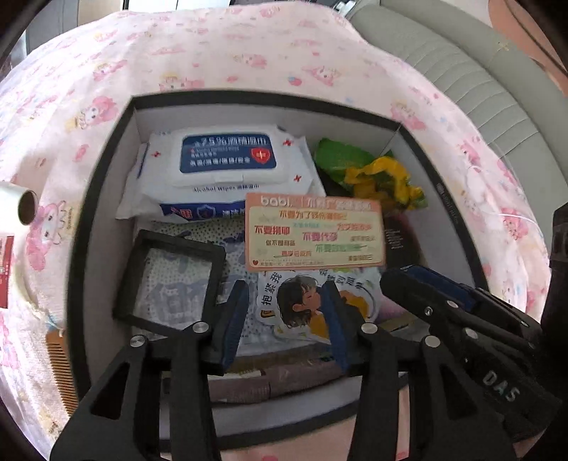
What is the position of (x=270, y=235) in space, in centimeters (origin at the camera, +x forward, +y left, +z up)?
(14.7, 0.8, -0.3)

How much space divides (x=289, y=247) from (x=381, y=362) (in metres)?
0.102

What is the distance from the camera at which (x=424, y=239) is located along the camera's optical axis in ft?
0.697

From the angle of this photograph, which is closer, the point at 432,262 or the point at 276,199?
the point at 276,199

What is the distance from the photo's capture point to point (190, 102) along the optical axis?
0.153 metres

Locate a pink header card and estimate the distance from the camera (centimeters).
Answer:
(314, 232), 15.6 centimeters

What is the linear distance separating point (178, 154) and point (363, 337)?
0.170 metres

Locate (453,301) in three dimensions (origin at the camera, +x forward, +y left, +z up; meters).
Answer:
(0.081, -0.087, -0.036)

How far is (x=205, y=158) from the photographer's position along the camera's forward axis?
15.4 cm

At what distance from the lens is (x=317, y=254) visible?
154mm

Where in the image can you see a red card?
[5,269]

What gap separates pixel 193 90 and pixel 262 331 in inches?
7.90

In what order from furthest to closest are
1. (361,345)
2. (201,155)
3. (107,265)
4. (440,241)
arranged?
(440,241), (201,155), (107,265), (361,345)

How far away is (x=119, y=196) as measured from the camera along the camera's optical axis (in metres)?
0.125

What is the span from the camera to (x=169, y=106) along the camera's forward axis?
0.148 meters

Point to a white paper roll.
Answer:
[17,207]

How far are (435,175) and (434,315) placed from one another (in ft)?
0.566

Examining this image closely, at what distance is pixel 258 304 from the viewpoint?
13.8 cm

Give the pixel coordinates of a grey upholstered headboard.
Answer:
[461, 67]

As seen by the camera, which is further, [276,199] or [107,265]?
[276,199]

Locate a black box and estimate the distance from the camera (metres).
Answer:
[106,149], 0.103 metres

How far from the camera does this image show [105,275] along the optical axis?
0.100m

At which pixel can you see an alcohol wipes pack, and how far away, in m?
[223,166], 0.155 m
